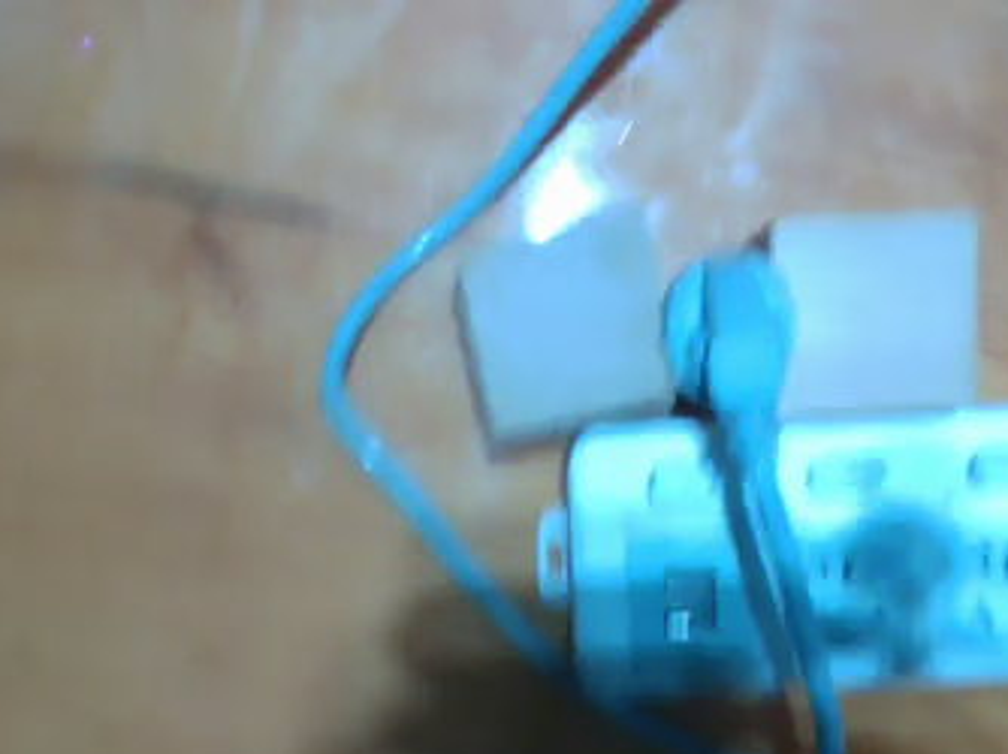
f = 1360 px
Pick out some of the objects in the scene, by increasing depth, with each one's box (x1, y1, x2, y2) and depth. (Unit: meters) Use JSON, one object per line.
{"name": "wooden block", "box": [770, 211, 978, 416], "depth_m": 0.338}
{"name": "wooden block", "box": [459, 205, 673, 449], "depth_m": 0.341}

